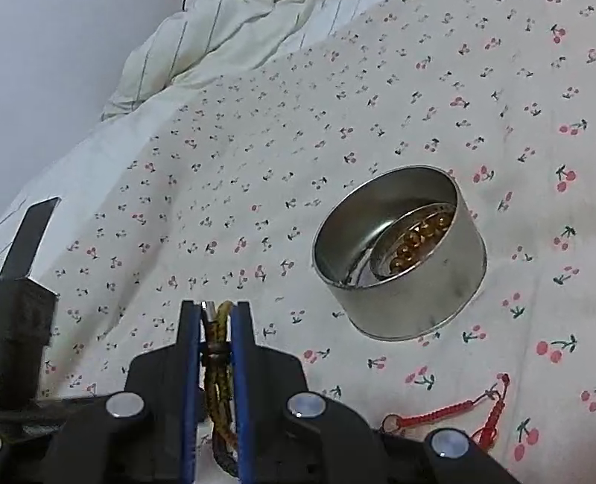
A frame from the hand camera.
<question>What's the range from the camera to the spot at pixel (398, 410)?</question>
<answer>225 mm</answer>
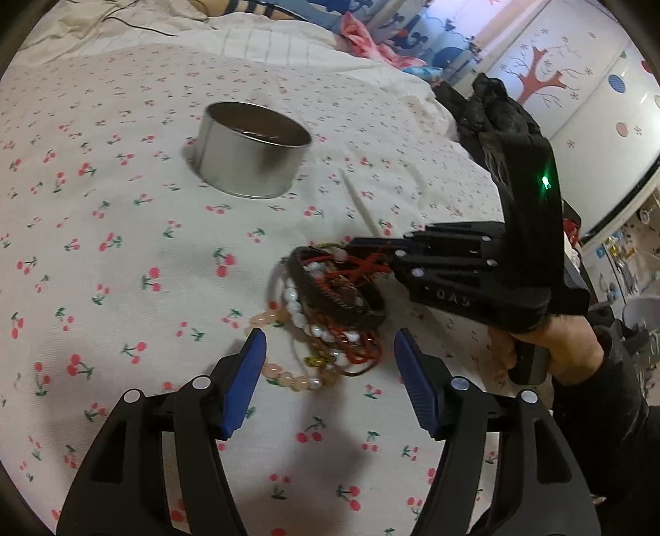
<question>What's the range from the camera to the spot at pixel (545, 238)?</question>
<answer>93 mm</answer>
